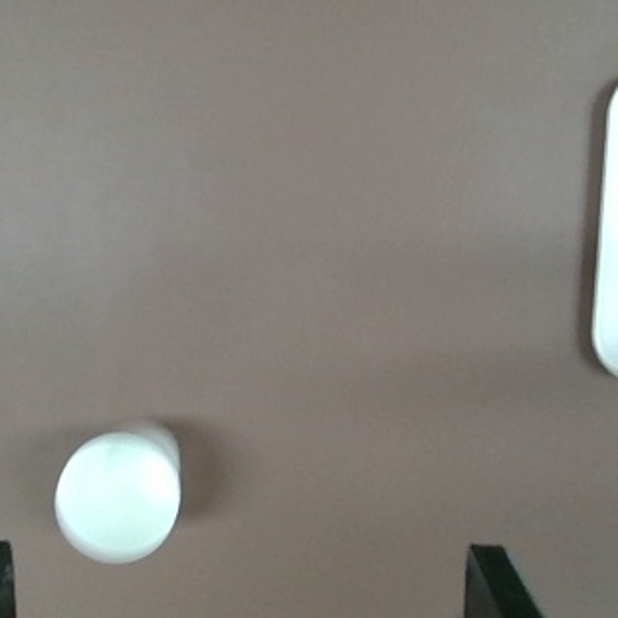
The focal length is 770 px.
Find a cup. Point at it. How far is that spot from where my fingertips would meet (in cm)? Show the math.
Where the fingertips would meet: pixel (239, 586), depth ~ 16.4 cm
Cup: pixel (121, 496), depth ~ 48.9 cm
Ahead = object depth - fingertip depth = 48.9 - 16.4 = 32.5 cm
Right of the fingertips ~ -9.5 cm
Down from the fingertips ~ 6.6 cm
Straight-line distance = sqrt(ahead**2 + right**2 + down**2) = sqrt(32.5**2 + (-9.5)**2 + 6.6**2) = 34.5 cm
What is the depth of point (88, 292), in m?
0.55
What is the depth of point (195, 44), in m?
0.54
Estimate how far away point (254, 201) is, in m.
0.55
